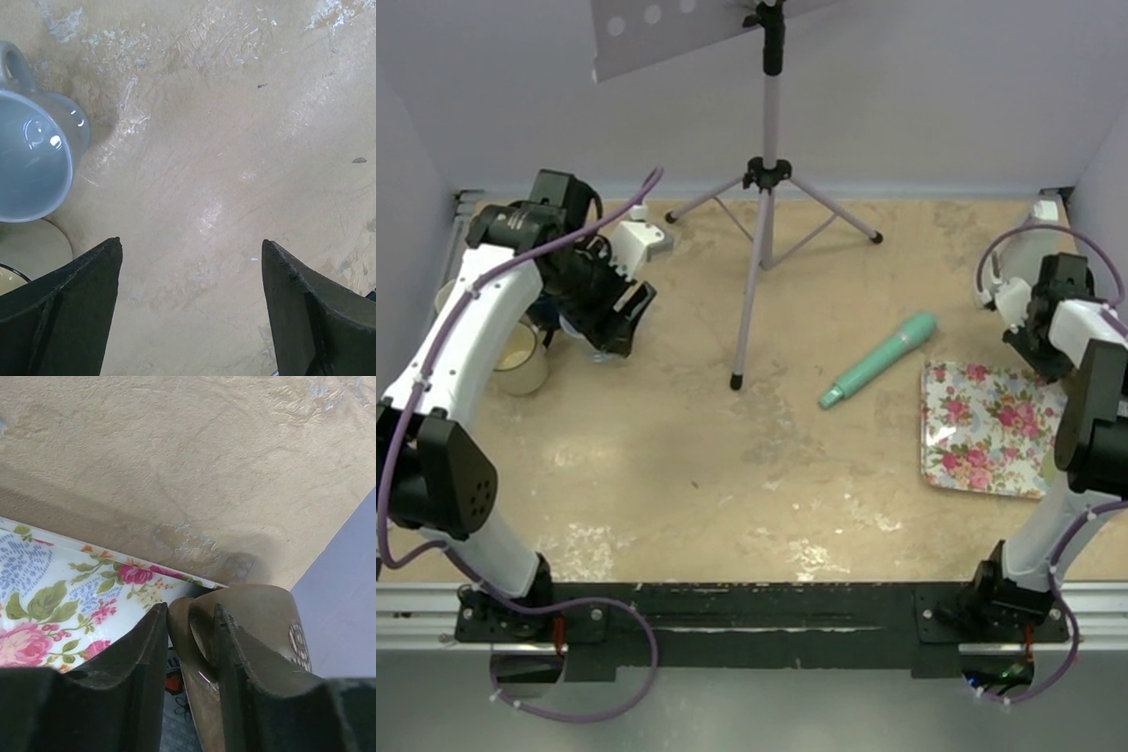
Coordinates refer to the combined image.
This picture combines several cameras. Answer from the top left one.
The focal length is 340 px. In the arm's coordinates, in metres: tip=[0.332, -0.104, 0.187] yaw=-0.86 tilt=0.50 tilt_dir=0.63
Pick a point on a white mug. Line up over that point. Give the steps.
White mug: pixel (2, 153)
Going straight down, the gripper lands at: (190, 153)
Offset right in the image ≈ -0.132 m
Offset up in the image ≈ 0.016 m
Image right, in the arm's axes = (cos(yaw), sin(yaw)) = (cos(-0.86), sin(-0.86)) = (0.652, -0.758)
Image up, in the arm's axes = (-sin(yaw), cos(yaw)) = (0.758, 0.652)
Move = offset right × image right + offset up × image up = -0.132 × (0.652, -0.758) + 0.016 × (0.758, 0.652) = (-0.074, 0.110) m
Target = tip + move = (0.332, -0.104) + (-0.074, 0.110) = (0.258, 0.006) m
Distance to move = √((-0.074)² + 0.110²) = 0.133 m
Lined up to begin with (within 0.02 m)? 0.133 ≥ 0.02, so no
